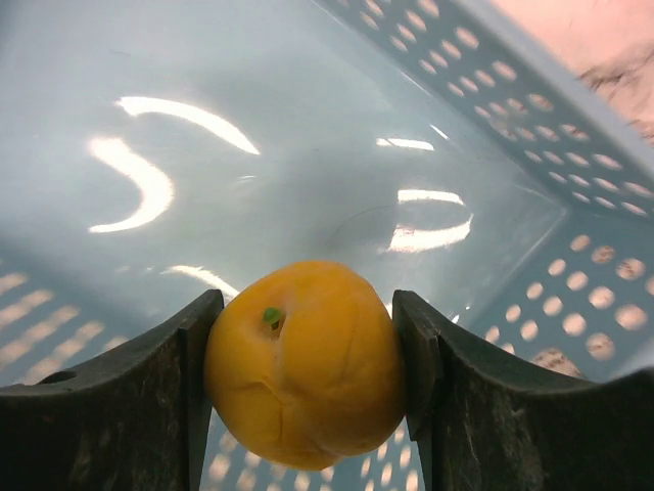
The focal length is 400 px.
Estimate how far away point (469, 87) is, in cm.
15.5
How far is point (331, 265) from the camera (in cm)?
12.2
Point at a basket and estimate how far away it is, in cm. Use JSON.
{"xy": [496, 194], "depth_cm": 19.7}
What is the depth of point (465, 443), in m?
0.076
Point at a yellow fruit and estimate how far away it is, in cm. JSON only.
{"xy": [305, 383], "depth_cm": 9.7}
